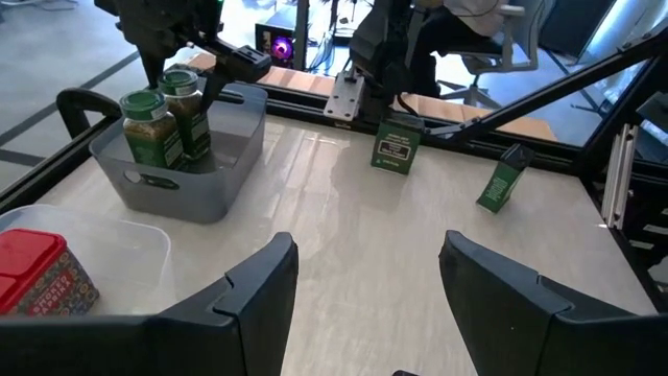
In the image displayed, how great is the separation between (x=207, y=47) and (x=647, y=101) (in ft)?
1.842

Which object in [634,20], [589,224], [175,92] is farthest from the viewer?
[634,20]

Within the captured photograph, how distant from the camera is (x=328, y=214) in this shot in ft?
1.383

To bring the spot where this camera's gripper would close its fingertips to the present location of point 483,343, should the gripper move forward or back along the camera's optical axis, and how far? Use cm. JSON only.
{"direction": "back", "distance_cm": 3.0}

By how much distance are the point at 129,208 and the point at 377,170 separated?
1.057 ft

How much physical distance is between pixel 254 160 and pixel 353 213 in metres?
0.155

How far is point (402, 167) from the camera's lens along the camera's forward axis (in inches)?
19.40

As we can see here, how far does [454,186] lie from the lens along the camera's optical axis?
0.495 metres

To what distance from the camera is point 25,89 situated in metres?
1.992

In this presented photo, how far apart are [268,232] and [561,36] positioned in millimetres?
4136

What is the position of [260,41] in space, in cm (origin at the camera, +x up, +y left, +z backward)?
(88.8, 45.4, -199.3)

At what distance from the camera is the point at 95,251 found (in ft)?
1.117

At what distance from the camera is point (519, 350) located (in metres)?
0.066

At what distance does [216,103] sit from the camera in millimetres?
493

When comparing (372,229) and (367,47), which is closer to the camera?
(372,229)

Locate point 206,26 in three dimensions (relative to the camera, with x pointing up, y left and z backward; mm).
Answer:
(164, 131, -335)

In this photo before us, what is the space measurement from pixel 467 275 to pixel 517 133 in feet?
2.084

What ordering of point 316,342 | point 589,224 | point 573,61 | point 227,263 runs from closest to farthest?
point 316,342 < point 227,263 < point 589,224 < point 573,61

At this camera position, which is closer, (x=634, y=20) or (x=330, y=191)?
(x=330, y=191)

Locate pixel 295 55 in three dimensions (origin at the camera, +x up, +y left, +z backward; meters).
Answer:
(0.789, 0.240, -1.967)

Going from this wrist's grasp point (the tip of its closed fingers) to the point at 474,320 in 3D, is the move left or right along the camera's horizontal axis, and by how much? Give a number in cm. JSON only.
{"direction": "right", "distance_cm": 2.4}

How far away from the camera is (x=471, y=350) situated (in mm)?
86

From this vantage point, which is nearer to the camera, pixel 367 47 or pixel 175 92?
pixel 175 92

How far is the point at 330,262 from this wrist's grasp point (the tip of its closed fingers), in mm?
267

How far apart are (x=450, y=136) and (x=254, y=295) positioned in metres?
0.537

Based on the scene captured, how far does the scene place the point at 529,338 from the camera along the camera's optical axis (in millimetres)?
63

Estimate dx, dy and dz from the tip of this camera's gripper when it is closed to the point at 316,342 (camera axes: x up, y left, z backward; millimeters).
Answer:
(-117, 28, -195)
